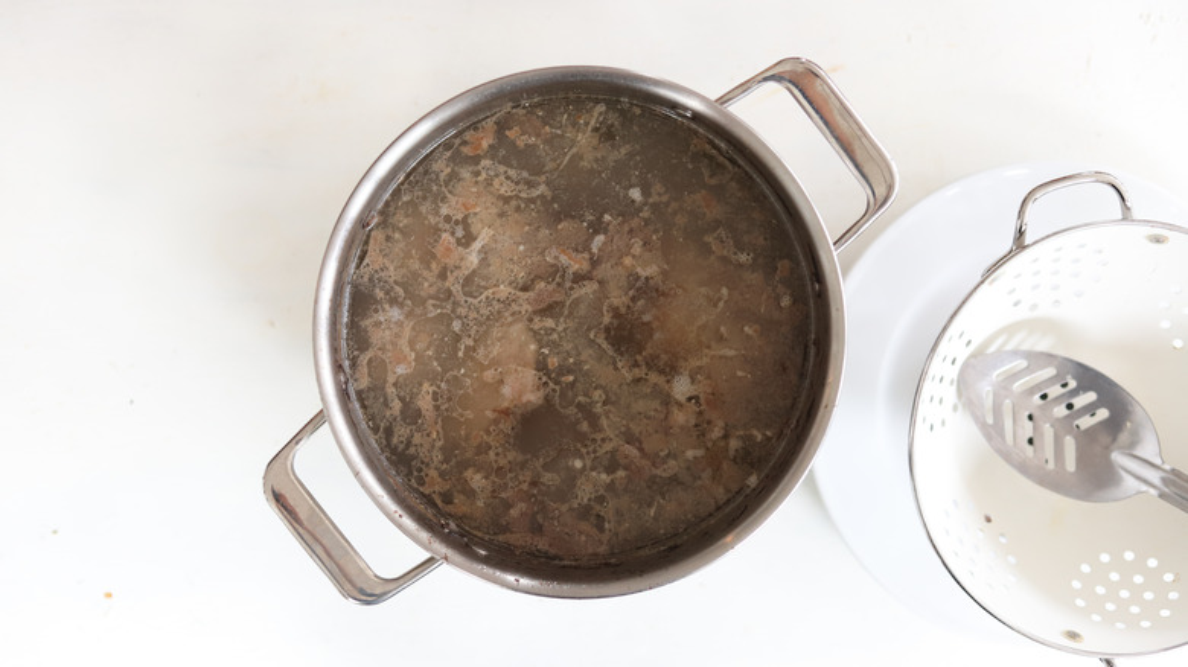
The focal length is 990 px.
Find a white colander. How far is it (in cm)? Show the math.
Position in the image: (1024, 520)
Endpoints: (1056, 643), (1079, 177)
Size in the image = √((1079 - 1056)² + (643 - 177)²) = 467 px
True size ≈ 23.6 cm
Distance from the camera = focal length × true size / size in the image = 990 × 23.6 / 467 = 50.0 cm
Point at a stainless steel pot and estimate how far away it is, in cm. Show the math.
Position in the image: (542, 567)
Endpoints: (309, 553), (858, 119)
Size in the image = √((858 - 309)² + (553 - 119)²) = 700 px
True size ≈ 33.1 cm
Distance from the camera = focal length × true size / size in the image = 990 × 33.1 / 700 = 46.8 cm
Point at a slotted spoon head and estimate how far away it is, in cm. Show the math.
Position in the image: (1059, 422)
Endpoints: (961, 367), (1159, 463)
Size in the image = √((1159 - 961)² + (463 - 367)²) = 220 px
True size ≈ 11.1 cm
Distance from the camera = focal length × true size / size in the image = 990 × 11.1 / 220 = 50.0 cm
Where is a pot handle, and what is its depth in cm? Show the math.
Position in the image: (326, 530)
Endpoints: (271, 460), (383, 600)
Size in the image = √((383 - 271)² + (600 - 460)²) = 179 px
True size ≈ 9.0 cm
Distance from the camera = focal length × true size / size in the image = 990 × 9.0 / 179 = 49.8 cm
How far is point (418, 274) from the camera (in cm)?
48.1
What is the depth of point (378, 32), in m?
0.574
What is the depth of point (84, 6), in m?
0.580
